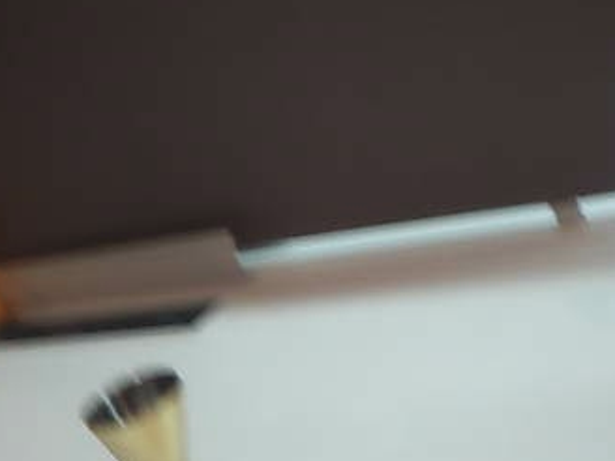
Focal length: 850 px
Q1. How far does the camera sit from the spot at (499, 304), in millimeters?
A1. 630 mm from the camera.

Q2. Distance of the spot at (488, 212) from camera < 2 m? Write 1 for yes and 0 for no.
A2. 1

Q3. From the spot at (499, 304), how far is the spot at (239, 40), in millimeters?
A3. roughly 336 mm

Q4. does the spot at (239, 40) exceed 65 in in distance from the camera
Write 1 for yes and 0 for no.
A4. 0

